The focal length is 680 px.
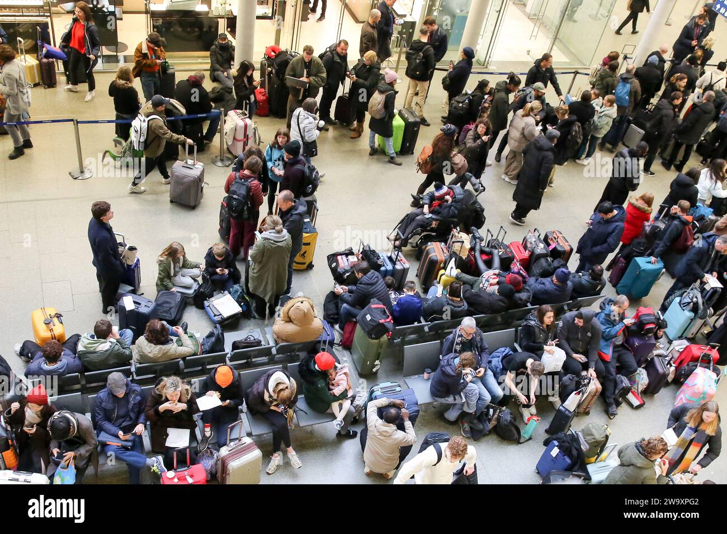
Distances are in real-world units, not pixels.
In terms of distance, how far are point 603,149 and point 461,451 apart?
32.2 feet

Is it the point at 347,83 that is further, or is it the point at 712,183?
the point at 347,83

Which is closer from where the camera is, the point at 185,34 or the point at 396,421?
the point at 396,421

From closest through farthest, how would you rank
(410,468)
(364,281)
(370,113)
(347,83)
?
(410,468) < (364,281) < (370,113) < (347,83)

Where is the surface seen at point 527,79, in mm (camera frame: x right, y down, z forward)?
(3178, -3645, 13156)

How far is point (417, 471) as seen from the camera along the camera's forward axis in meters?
6.07

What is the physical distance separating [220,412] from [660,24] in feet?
44.2

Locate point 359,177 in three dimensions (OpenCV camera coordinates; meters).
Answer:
(-0.07, -1.56, 11.77)

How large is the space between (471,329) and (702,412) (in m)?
2.53

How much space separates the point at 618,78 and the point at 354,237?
6.73 meters

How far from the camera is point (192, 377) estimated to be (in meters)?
7.29

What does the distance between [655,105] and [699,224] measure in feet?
11.9

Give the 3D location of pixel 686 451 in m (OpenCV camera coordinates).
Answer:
(3.47, 1.98, 7.29)

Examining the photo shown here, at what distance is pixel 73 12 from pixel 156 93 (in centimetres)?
280

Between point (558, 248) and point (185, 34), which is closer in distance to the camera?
point (558, 248)

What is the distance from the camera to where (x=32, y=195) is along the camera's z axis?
990 cm

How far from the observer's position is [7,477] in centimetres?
568

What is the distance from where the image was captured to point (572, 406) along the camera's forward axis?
770cm

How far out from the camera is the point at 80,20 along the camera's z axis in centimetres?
1150

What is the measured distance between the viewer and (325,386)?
7.01 meters

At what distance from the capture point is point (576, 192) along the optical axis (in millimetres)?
12562

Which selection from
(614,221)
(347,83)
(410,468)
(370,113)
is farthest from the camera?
(347,83)

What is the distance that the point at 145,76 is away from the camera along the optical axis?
11.5 m
